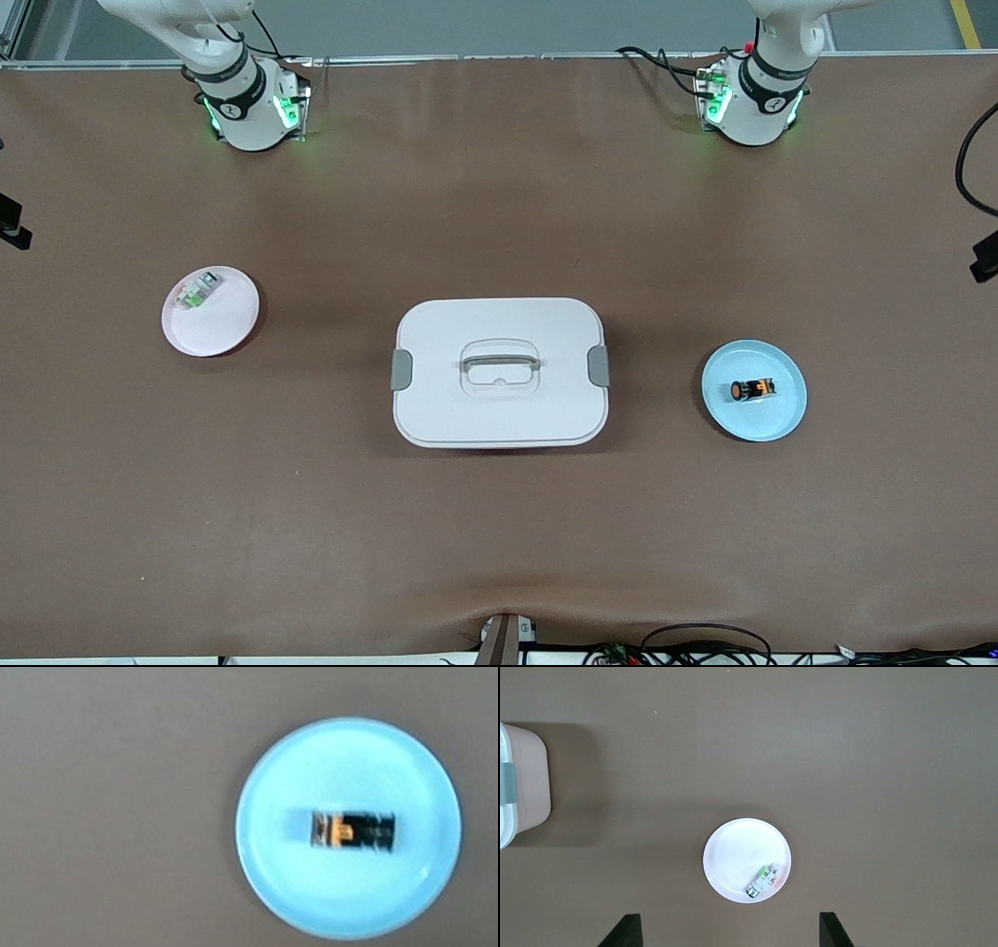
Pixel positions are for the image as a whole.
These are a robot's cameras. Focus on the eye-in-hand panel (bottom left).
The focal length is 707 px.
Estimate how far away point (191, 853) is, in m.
0.63
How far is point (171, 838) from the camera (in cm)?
62.9
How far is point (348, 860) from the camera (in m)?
0.61
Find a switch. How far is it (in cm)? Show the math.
Pixel: (351, 829)
Endpoints: (311, 827), (392, 833)
Size in pixels = √((392 - 311)² + (833 - 827)²) = 81 px
Real size ≈ 6.6 cm
Depth = focal length · real size / size in pixels = 707 · 6.6 / 81 = 57.6 cm
